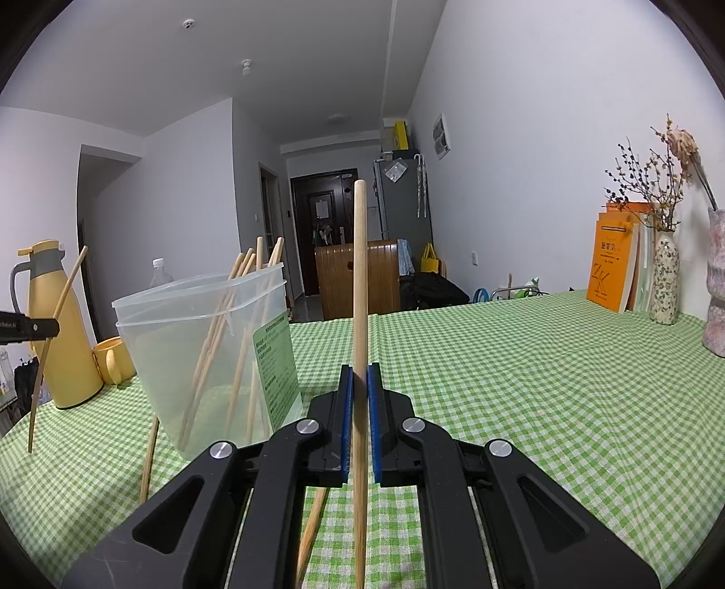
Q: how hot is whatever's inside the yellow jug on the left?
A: i can't tell the temperature of what's inside the jug from a photo.
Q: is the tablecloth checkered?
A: yes, it's checkered
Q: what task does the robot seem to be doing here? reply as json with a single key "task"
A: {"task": "picking up thin wooden sticks, probably to put them in the clear plastic bin"}
Q: Give me the direct distance from the container @ 208,354 to point 234,142.
A: 3.09 metres
